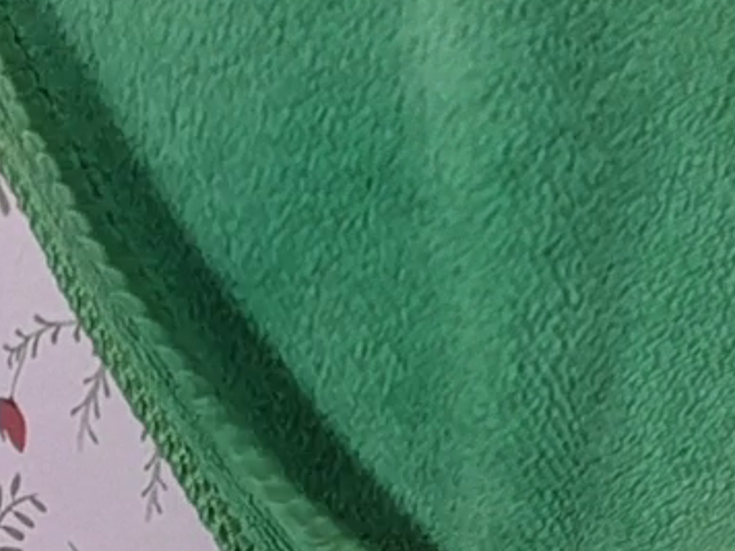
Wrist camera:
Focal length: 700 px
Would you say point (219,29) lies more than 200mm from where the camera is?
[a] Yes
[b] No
[b] No
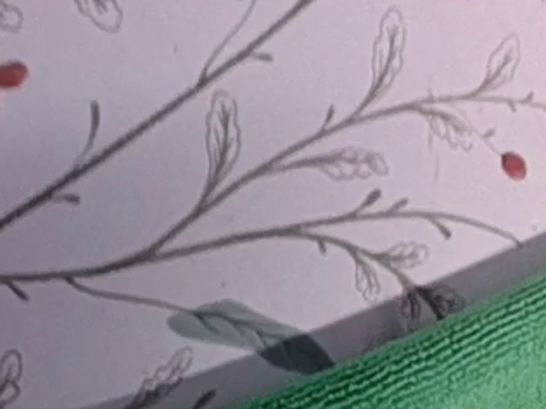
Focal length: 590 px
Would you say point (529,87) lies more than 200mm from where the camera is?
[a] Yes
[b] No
[b] No
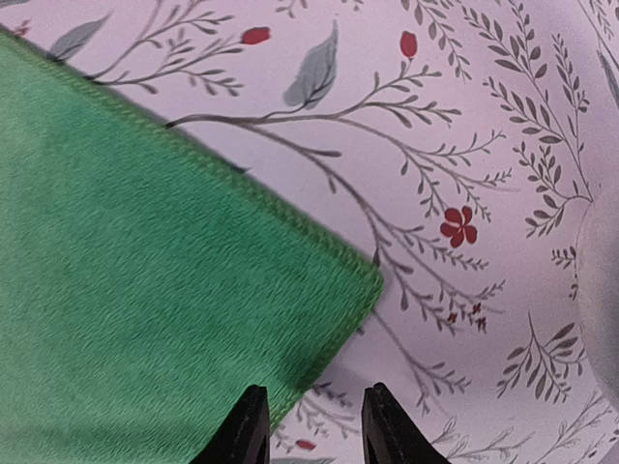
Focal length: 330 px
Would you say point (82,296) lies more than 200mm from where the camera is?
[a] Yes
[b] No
[b] No
